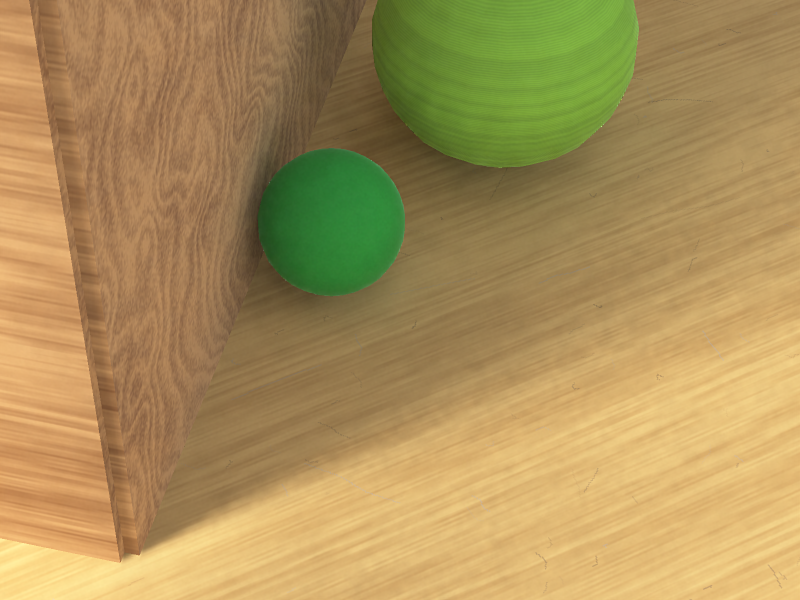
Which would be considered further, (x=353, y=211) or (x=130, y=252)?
(x=353, y=211)

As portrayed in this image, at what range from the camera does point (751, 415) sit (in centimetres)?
55.4

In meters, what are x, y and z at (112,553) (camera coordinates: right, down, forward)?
(-0.075, 0.066, 0.516)

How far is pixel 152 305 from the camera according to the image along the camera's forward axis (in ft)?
1.609

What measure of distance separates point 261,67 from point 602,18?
102 millimetres

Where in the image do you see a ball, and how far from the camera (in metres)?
(331, 222), 0.554 metres

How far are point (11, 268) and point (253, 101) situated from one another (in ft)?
0.421

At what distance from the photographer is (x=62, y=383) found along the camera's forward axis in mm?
469

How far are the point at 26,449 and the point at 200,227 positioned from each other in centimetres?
7.5

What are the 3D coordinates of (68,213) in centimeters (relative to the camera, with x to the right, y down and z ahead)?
(-7.2, -1.9, 42.9)

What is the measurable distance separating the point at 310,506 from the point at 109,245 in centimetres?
11.5

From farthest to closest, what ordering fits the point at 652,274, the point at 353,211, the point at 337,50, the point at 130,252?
the point at 337,50 → the point at 652,274 → the point at 353,211 → the point at 130,252

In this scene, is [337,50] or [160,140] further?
[337,50]

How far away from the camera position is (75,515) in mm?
507

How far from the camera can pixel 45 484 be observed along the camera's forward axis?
500mm

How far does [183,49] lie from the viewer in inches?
18.81

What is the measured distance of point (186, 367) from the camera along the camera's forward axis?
1.747ft

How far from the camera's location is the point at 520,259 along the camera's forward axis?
596 mm
